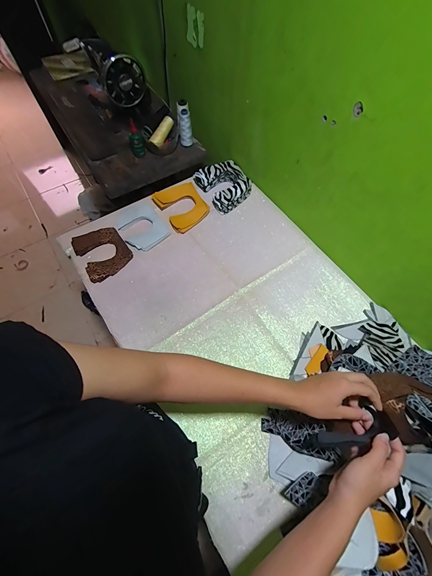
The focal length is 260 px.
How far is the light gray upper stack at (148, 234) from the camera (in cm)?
74.8
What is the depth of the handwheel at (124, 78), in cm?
80.9
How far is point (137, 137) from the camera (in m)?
0.840
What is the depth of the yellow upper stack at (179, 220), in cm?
78.1
